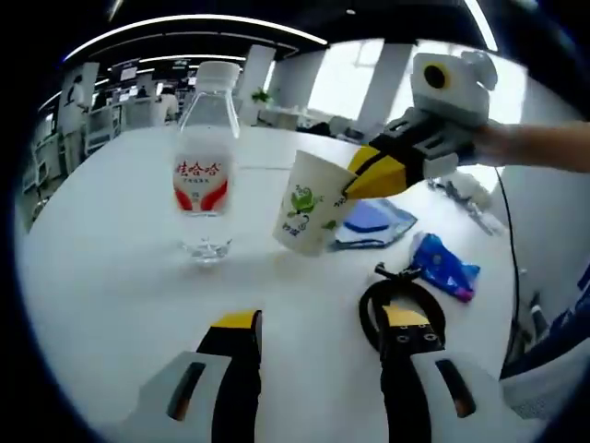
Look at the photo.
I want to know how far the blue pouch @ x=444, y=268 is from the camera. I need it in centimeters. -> ~26.0 cm.
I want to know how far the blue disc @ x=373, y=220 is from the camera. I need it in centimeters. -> ~32.1 cm.
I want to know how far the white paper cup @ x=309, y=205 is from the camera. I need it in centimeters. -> ~15.6 cm.
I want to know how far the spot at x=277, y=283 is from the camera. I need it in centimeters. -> ~18.2 cm.
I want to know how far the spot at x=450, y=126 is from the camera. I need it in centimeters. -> ~12.5 cm.
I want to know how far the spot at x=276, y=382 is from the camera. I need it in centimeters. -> ~10.5 cm.
